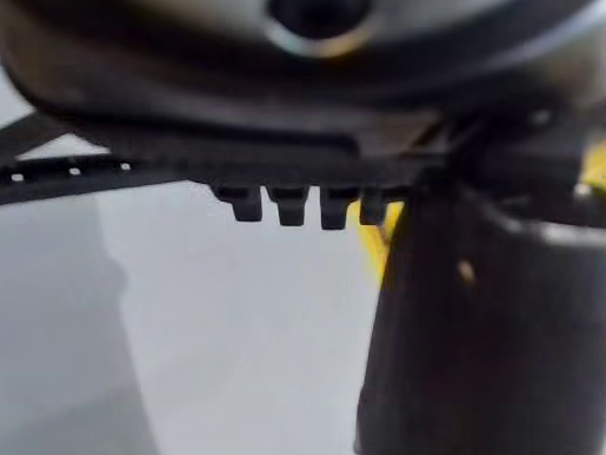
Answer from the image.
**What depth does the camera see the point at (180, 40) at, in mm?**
It's 46 millimetres away.

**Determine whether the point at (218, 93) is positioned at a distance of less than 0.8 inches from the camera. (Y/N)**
N

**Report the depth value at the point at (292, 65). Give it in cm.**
It's roughly 4.7 centimetres from the lens.

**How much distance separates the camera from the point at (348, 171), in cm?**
The camera is 6.3 centimetres from the point at (348, 171).

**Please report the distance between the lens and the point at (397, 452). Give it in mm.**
It's about 61 millimetres away.

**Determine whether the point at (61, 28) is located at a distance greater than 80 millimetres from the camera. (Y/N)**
N

